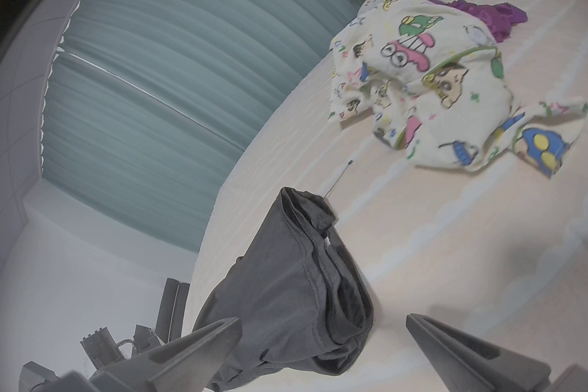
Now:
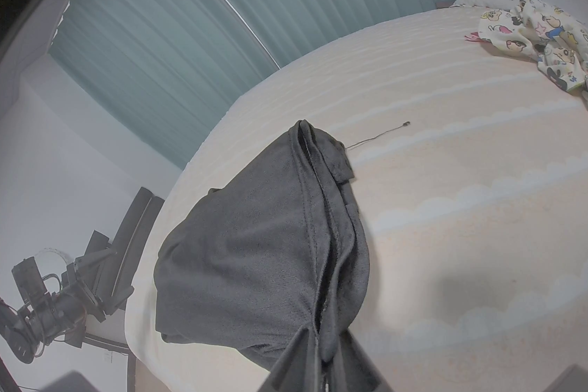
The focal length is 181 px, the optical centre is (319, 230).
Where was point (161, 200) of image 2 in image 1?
[187, 284]
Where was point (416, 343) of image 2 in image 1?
[254, 390]
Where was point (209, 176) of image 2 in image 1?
[205, 286]
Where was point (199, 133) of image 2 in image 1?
[201, 219]
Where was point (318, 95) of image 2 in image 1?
[245, 220]
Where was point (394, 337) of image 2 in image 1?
[250, 387]
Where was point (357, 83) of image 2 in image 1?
[259, 209]
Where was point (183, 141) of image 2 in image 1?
[190, 229]
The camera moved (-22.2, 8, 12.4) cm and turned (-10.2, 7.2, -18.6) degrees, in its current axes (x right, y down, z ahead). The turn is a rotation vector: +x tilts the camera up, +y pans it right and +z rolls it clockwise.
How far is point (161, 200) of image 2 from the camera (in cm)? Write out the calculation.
Same point in image 1: (187, 284)
Lens distortion: too large to triangulate
Depth ≈ 157.6 cm
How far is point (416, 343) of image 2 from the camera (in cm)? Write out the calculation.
Same point in image 1: (254, 390)
Lens distortion: too large to triangulate
Depth ≈ 7.9 cm
